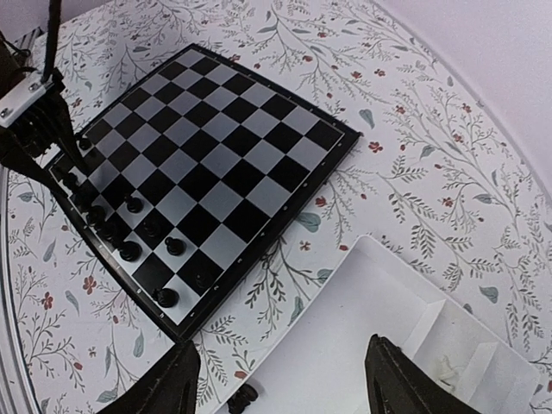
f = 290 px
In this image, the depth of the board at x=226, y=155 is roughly 29.7 centimeters.
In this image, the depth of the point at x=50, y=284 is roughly 24.9 centimeters.
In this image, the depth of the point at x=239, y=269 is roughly 25.1 centimeters.
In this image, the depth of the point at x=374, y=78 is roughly 37.7 centimeters.
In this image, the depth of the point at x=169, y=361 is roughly 7.7 centimeters.
